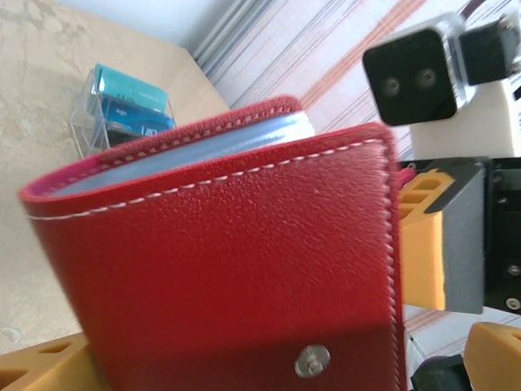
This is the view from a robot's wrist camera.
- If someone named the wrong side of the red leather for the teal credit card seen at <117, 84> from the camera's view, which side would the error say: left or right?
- Right
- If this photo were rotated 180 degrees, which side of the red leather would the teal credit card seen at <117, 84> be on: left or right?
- Right
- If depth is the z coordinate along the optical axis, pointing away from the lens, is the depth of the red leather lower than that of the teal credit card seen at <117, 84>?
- Yes
